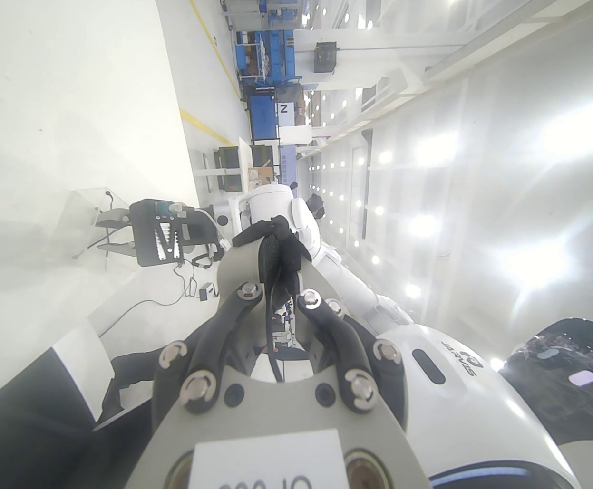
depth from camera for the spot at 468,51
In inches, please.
152.0 inches
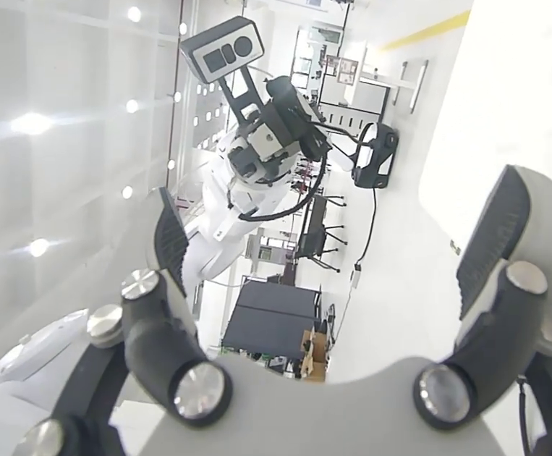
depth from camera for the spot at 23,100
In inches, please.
171.4 inches
